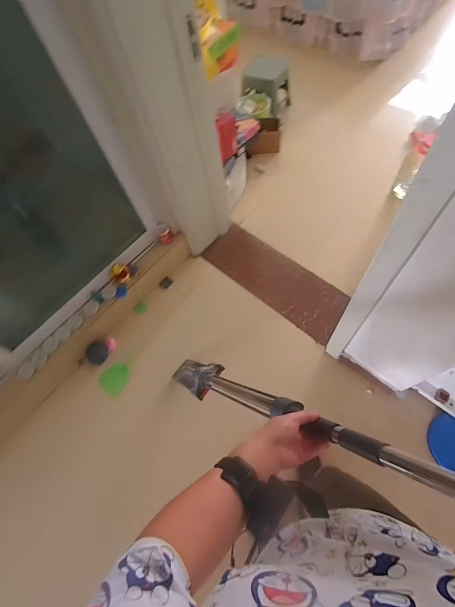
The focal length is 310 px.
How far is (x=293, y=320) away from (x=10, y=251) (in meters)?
1.624

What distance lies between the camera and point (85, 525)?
73.64 inches

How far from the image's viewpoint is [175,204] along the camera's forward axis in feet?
4.612

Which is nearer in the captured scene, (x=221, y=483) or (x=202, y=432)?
(x=221, y=483)

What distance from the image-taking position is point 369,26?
82.66 inches

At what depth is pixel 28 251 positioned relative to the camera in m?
1.890

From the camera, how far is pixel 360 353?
1219 mm

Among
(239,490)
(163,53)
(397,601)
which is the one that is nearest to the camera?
(397,601)

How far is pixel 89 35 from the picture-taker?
84.1cm

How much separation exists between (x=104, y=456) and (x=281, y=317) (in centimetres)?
145.4

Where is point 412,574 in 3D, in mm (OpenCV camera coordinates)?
(149, 219, 250)

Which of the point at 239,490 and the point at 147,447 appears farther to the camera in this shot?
the point at 147,447

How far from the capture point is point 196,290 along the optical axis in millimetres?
1575

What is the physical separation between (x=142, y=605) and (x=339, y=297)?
4.652 ft

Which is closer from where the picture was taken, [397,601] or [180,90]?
[397,601]

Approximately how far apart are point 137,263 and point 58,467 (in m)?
1.346

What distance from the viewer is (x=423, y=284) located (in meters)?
0.714

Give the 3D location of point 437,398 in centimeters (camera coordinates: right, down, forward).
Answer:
(79.9, 36.4, 118.0)

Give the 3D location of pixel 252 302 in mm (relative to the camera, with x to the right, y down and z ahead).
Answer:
(126, -3, 1534)

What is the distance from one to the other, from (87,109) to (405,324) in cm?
117.0

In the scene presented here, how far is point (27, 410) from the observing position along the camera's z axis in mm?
1766

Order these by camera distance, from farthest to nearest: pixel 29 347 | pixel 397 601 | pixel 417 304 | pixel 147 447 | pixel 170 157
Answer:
pixel 147 447
pixel 29 347
pixel 170 157
pixel 417 304
pixel 397 601

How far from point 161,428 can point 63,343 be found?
2.671 feet
